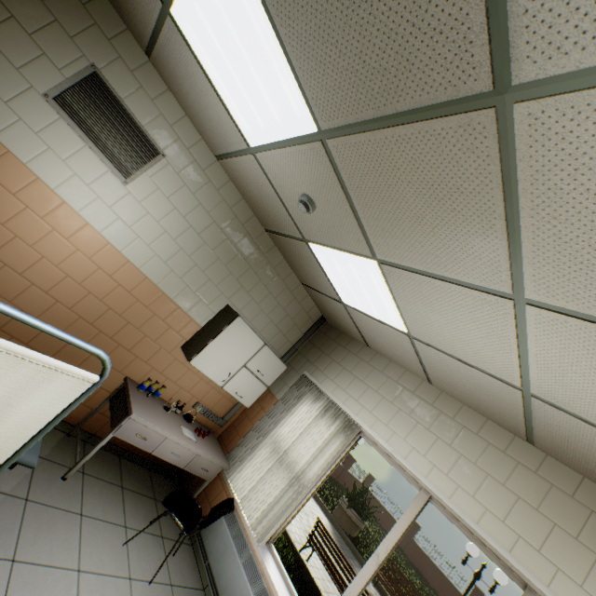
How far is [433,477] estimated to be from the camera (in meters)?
2.89

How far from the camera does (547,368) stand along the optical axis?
178cm

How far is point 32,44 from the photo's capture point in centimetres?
238

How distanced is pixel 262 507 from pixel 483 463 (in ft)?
7.78

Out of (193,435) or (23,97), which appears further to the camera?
(193,435)

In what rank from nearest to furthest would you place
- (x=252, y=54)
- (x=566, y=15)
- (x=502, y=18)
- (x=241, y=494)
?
(x=566, y=15) < (x=502, y=18) < (x=252, y=54) < (x=241, y=494)

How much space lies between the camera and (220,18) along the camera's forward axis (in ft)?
5.50

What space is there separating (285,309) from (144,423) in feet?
7.52

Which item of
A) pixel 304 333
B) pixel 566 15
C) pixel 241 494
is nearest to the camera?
pixel 566 15

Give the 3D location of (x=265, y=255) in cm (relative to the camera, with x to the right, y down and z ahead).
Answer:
(-44, -58, 406)

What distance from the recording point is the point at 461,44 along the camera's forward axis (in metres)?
0.96

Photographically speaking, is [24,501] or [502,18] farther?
[24,501]

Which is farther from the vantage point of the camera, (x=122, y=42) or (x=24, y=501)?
(x=122, y=42)

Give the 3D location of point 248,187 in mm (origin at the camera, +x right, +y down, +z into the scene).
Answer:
(-542, -1201, 3244)

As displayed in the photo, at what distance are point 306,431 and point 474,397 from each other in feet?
6.43

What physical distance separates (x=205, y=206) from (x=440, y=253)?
268 cm

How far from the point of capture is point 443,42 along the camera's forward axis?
0.99 m

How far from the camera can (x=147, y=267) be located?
3.32 meters

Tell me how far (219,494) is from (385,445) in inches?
90.5

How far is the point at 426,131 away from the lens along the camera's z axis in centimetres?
126

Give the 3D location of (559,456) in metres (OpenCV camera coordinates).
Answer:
(2.15, 1.31, 2.45)

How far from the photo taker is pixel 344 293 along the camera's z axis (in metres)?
3.43

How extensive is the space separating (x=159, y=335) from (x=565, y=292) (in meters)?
3.70
